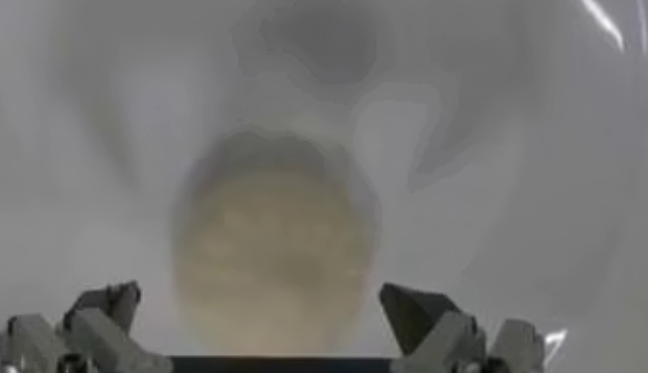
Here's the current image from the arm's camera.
what is distance of the plate @ column 28, row 77 to the camera
A rough figure will do. Don't use digits.
two hundred fifty-three millimetres

depth of point column 580, row 299
A rough figure will do. Don't use digits.
three hundred twenty-one millimetres

Estimate the distance that separates the bun @ column 272, row 252 and the plate @ column 28, row 77. A rough figure will do. Don't use digits.
one hundred twenty-seven millimetres

Does the bun @ column 272, row 252 fall at a range of less than 200 millimetres from the camera?
no

Using depth, how far is point column 299, row 303 from point column 258, row 260? A rough figure will do. Don't use digits.
twenty-six millimetres

How far into the scene is point column 51, row 36, counting from the camera? A rough figure will do. Don't use digits.
two hundred fifty-three millimetres

What's the distance from my viewpoint to point column 586, row 45? A rough figure will do. Don't use digits.
three hundred one millimetres

